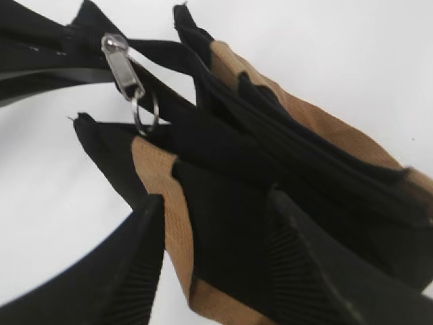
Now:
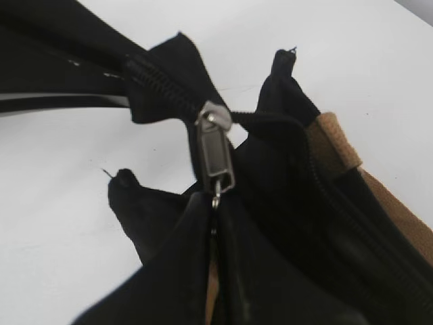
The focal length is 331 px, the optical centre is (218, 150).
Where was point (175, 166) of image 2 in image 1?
hidden
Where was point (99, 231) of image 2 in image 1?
[106, 208]
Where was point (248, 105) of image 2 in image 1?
hidden
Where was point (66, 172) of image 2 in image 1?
[70, 168]
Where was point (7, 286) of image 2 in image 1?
[41, 268]
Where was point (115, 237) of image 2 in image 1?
[120, 209]
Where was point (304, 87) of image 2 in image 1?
[254, 51]
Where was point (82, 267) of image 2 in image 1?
[98, 239]
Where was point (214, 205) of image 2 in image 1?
[139, 114]
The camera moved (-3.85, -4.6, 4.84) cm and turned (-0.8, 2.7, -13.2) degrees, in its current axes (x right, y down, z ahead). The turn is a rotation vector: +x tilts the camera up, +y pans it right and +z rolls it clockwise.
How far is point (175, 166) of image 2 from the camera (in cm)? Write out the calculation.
Match in image 1: hidden, so can't triangulate
Estimated depth ~ 31.0 cm
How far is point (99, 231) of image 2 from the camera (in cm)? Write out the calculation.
Match in image 1: (106, 208)
Lens distortion: small
With the camera's turn undone = (106, 208) rotated by (0.8, -2.7, 13.2) degrees = (79, 175)
Disparity in y = 175 - 231 = -56 px
Pixels from centre = 175 - 150 = 25 px
Depth = (focal length * move down - pixels from centre * move ahead) / disparity = (331 * (-4.6) - 25 * 4.84) / (-56) = (-1522.6 - 121) / (-56) = -1643.6 / (-56) = 29.3 cm
